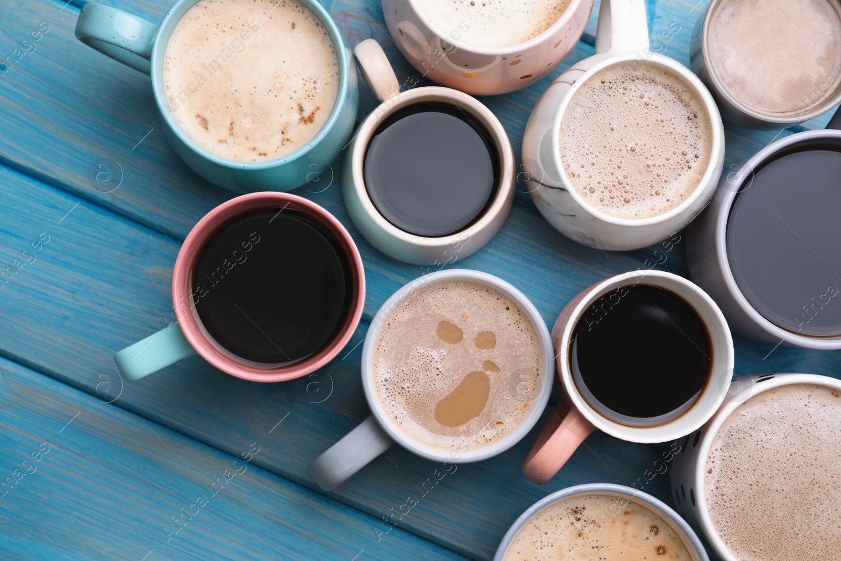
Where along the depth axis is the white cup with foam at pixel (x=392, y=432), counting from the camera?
0.333m
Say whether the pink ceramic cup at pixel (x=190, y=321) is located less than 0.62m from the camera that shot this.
yes
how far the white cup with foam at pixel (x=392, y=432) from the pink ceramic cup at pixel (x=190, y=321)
0.100m
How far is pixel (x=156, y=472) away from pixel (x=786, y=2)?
0.382m
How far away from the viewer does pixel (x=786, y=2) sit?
0.362m
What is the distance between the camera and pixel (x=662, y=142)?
0.348m
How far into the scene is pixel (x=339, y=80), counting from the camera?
0.341m
